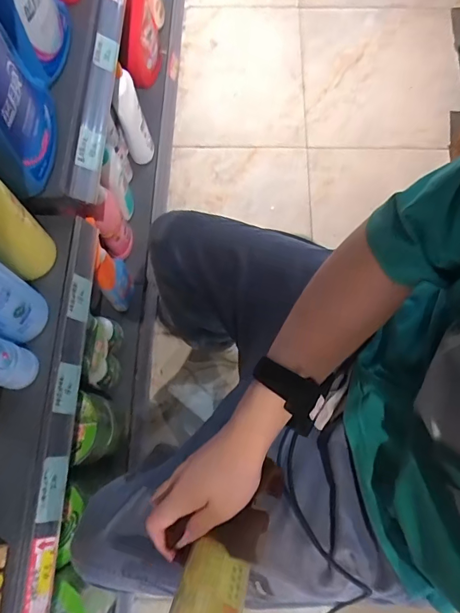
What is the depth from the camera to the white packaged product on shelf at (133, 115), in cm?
96.5
